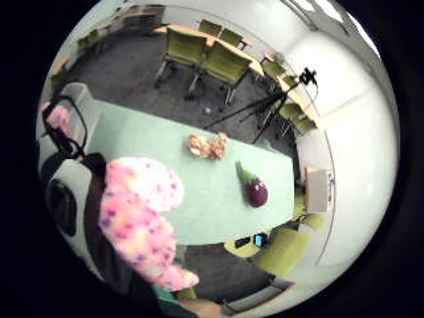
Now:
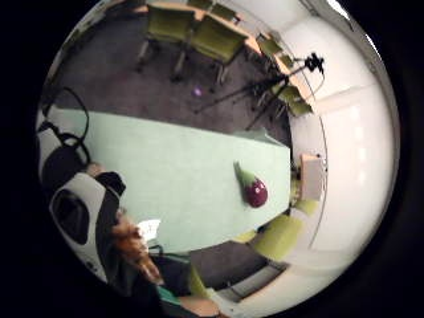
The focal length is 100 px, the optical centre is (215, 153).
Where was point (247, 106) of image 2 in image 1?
[253, 125]
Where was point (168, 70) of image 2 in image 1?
[183, 90]
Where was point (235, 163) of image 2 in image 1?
[236, 163]
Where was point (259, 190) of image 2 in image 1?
[258, 187]
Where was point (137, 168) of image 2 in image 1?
[152, 150]
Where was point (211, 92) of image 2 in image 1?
[220, 111]
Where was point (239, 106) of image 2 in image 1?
[245, 124]
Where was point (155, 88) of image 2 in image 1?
[171, 104]
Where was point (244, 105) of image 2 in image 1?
[250, 123]
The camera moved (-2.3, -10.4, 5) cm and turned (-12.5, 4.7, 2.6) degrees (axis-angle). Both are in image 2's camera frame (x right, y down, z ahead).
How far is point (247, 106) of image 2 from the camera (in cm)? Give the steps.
Same point in image 1: (253, 125)
Lens distortion: small
With the camera's turn undone = (253, 125) rotated by (12.5, -4.7, -2.6) degrees = (245, 99)
Parallax in y = 99 - 106 = -7 px, too small to triangulate
Depth by eye: about 145.6 cm
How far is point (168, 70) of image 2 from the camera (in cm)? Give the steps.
Same point in image 1: (183, 90)
Lens distortion: too large to triangulate
Depth by eye: about 95.0 cm
